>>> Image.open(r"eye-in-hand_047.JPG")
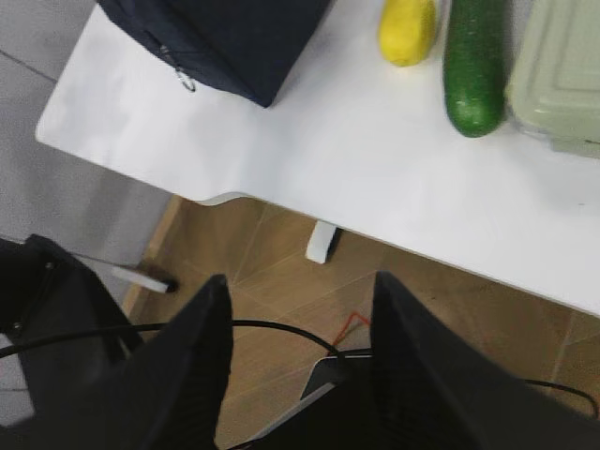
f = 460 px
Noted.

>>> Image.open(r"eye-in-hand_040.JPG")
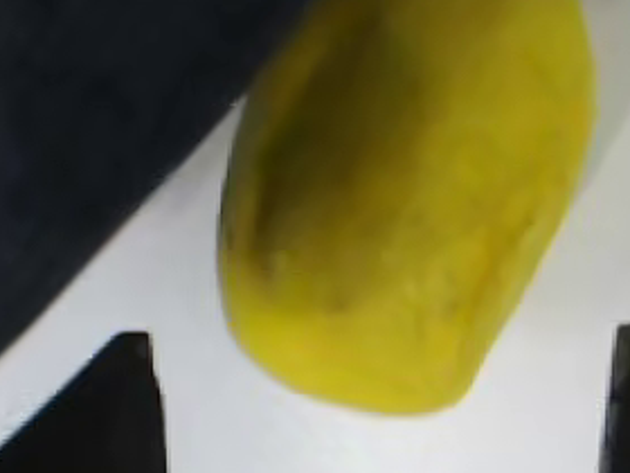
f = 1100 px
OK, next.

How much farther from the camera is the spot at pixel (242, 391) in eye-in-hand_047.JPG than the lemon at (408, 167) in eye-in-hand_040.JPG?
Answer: 120.0cm
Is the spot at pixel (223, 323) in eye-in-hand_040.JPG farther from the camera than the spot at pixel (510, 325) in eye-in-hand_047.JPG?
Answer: no
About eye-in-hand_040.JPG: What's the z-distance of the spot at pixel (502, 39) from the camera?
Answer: 14.8cm
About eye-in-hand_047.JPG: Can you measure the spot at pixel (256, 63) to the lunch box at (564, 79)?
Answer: 25.9cm
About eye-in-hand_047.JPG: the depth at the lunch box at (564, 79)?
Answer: 27.0cm
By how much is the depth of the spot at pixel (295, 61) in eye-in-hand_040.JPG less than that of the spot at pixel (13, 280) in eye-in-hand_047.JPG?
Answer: 34.8cm
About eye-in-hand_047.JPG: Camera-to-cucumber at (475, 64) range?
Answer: 32.6cm
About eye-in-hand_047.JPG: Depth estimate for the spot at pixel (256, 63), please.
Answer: 42.9cm
